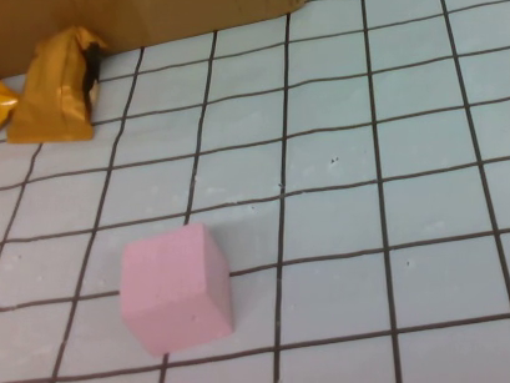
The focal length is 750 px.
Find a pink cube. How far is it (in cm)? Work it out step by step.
Position in the image: (175, 287)
Edge pixels: (160, 234), (190, 347)
Apparent size = √((190 - 160)² + (347 - 234)²) = 117 px
Real size ≈ 5.1 cm
Distance from the camera = focal length · real size / apparent size = 750 · 5.1 / 117 = 32.7 cm
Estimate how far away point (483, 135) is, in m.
0.405
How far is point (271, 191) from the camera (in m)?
0.400
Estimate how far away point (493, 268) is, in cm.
34.6
